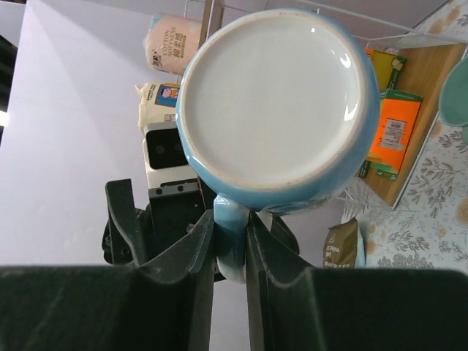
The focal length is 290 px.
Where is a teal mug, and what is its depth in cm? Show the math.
Location: (278, 106)
Edges: (204, 180), (354, 41)
Apparent size = √((354 − 204)² + (180 − 41)²) = 205 px
Actual size ≈ 7.7 cm
Depth = focal length × actual size / apparent size = 290 × 7.7 / 205 = 10.9 cm
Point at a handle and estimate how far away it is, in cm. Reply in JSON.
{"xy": [231, 215], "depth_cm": 11.6}
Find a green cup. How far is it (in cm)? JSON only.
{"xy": [454, 94], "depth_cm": 39.5}
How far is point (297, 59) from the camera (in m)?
0.11
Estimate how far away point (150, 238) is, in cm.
24.9
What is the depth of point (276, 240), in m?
0.10
